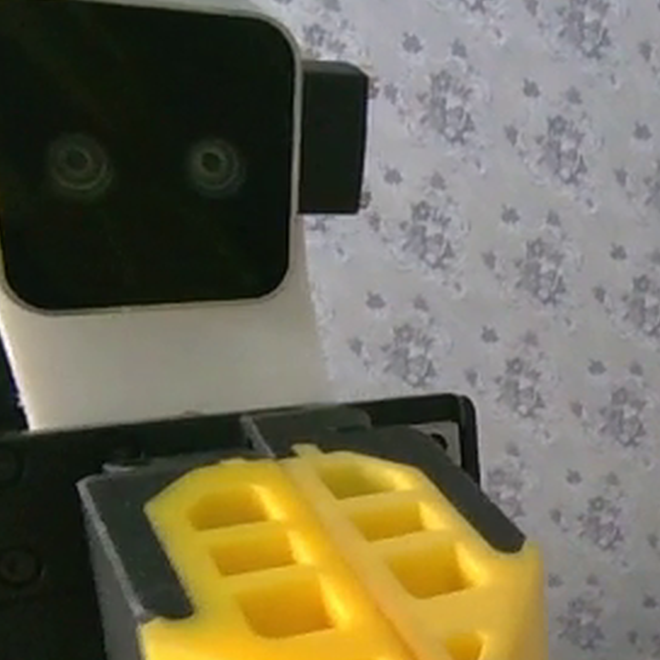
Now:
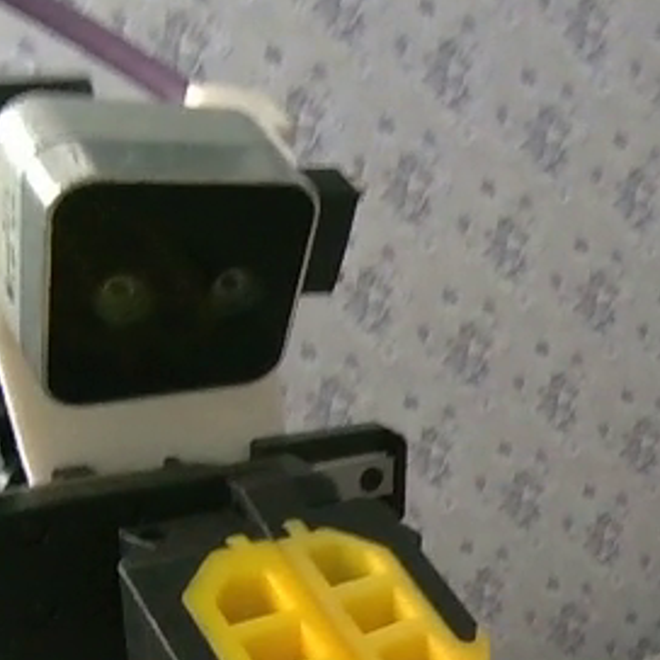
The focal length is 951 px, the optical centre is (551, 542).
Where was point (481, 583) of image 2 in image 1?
[596, 513]
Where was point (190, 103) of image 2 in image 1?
moved
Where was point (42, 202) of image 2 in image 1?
moved
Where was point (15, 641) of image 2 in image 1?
moved
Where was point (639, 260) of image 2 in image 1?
out of view
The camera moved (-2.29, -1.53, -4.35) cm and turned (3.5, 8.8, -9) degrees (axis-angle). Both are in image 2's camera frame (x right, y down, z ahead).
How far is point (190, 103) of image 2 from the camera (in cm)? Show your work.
In image 1: it moved, so can't triangulate
Depth ~ 15.5 cm
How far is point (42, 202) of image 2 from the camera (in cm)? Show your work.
In image 1: it moved, so can't triangulate
Depth ~ 13.4 cm
